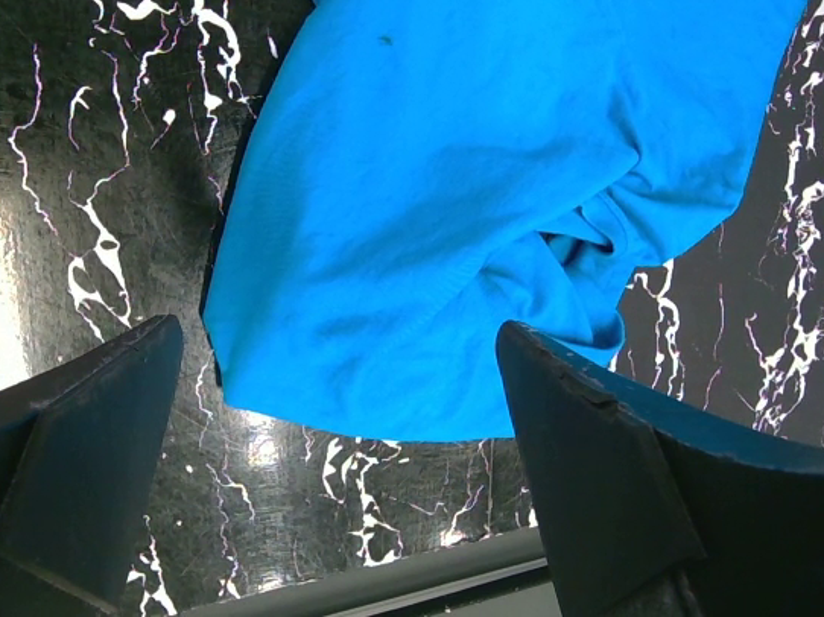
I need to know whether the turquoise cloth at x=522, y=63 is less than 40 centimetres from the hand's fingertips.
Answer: Yep.
